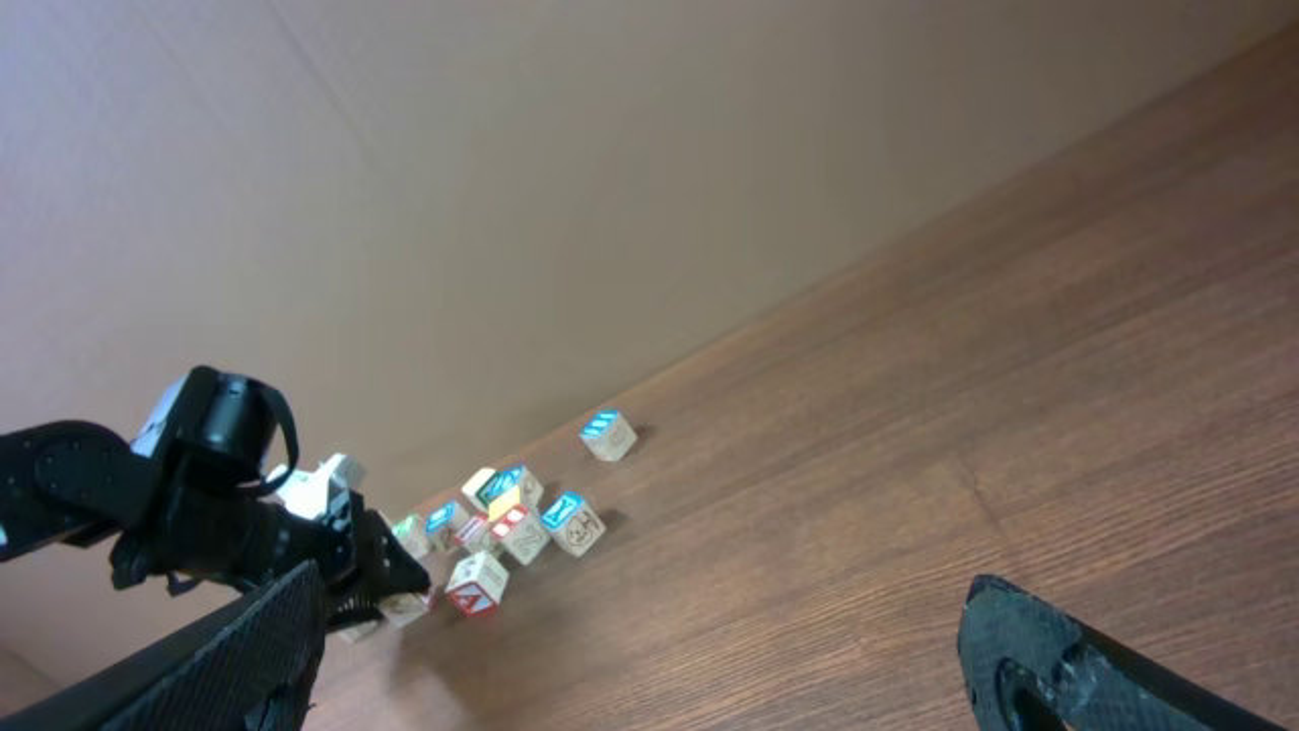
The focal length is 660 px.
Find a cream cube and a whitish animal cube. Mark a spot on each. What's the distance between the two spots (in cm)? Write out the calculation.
Cream cube: pixel (475, 587), depth ≈ 46.5 cm
Whitish animal cube: pixel (516, 524), depth ≈ 48.9 cm
Offset across the image ≈ 4.6 cm
Depth offset = 48.9 - 46.5 = 2.4 cm
Total distance = √(offset across the image² + depth offset²) = √(4.6² + 2.4²) = 5.2 cm
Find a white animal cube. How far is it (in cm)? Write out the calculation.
Position in the image: (571, 518)
Edges: (553, 504), (591, 543)
Apparent size = √((591 - 553)² + (543 - 504)²) = 54 px
Actual size ≈ 3.9 cm
Distance = focal length · actual size / apparent size = 660 · 3.9 / 54 = 47.7 cm
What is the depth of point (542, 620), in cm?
43.0
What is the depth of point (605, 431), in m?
0.54
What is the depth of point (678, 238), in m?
0.59
